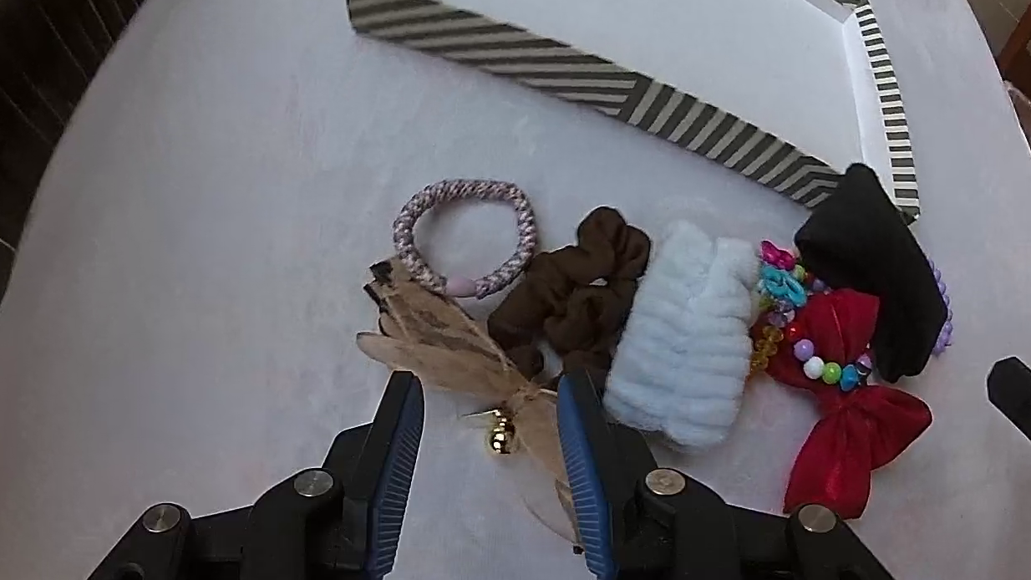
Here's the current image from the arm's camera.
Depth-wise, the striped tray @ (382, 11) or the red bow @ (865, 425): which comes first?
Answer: the red bow
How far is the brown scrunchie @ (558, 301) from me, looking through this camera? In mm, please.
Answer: approximately 186 mm
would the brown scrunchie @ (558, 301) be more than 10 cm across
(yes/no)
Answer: no
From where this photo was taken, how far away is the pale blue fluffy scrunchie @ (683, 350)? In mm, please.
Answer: approximately 164 mm
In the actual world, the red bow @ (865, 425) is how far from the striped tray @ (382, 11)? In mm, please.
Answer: approximately 300 mm
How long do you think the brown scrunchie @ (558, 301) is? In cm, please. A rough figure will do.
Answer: approximately 7 cm
